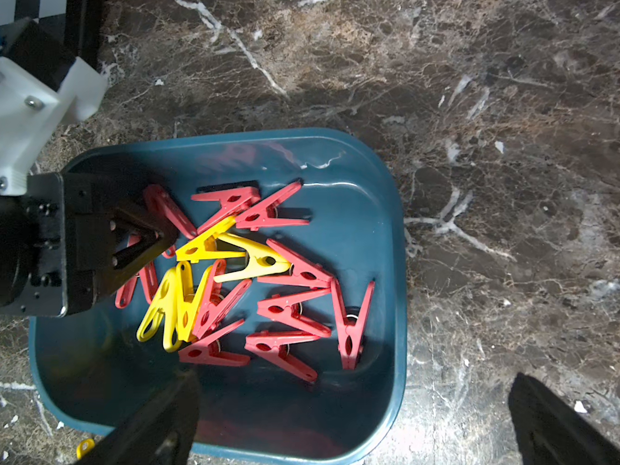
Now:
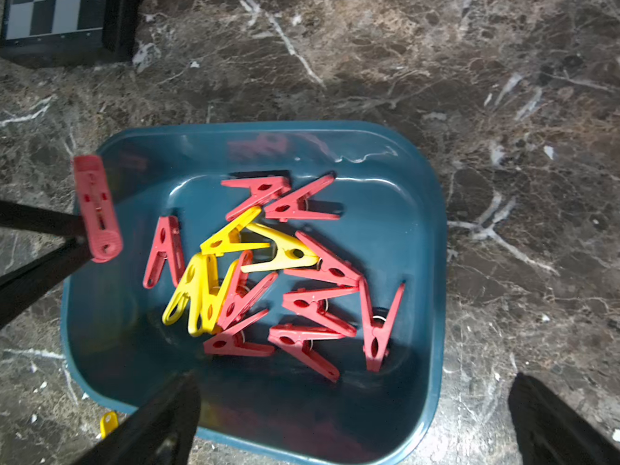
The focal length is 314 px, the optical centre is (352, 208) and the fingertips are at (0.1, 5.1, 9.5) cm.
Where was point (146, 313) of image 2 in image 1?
[120, 333]
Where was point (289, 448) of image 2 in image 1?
[269, 451]
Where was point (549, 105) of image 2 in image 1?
[497, 103]
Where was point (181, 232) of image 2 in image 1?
[152, 249]
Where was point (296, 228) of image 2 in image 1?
[267, 236]
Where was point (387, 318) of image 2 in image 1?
[359, 316]
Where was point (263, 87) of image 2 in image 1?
[228, 100]
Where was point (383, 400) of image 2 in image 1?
[358, 396]
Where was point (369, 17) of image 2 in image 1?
[327, 29]
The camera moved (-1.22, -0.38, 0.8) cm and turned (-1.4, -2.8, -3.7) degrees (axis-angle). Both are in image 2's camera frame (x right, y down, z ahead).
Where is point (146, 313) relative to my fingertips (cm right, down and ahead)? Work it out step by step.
Same point in image 1: (120, 333)
Lens distortion: small
Corrected for the turn = (120, 333) rotated by (1.4, 2.8, 3.7) degrees = (138, 306)
Disparity in x = 138 - 146 = -8 px, too small to triangulate
Depth by eye ≈ 25.5 cm
Right of the camera ≈ -16.7 cm
Down from the camera ≈ 8.0 cm
From the fingertips = (right, down, depth) - fingertips = (-16.7, 8.0, 25.5) - (0.1, 5.1, 9.5) = (-16.8, 2.9, 16.0) cm
Is that point where the fingertips would close? no
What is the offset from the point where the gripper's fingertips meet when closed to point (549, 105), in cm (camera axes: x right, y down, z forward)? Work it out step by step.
Same point in image 1: (497, 103)
Lens distortion: small
Corrected for the turn = (497, 103) rotated by (1.4, 2.8, 3.7) degrees = (524, 102)
Disparity in x = 524 - 549 = -25 px
Pixels from centre = 524 - 352 = 172 px
Depth = (focal length · move right - pixels from centre · move ahead) / disparity = (314 · (-1.22) - 172 · 0.8) / (-25) = (-383.08 - 137.6) / (-25) = -520.68 / (-25) = 20.8 cm
Right of the camera ≈ 13.1 cm
Down from the camera ≈ -6.4 cm
From the fingertips = (right, down, depth) - fingertips = (13.1, -6.4, 20.8) - (0.1, 5.1, 9.5) = (13.0, -11.5, 11.3) cm
Is that point where the fingertips would close? no
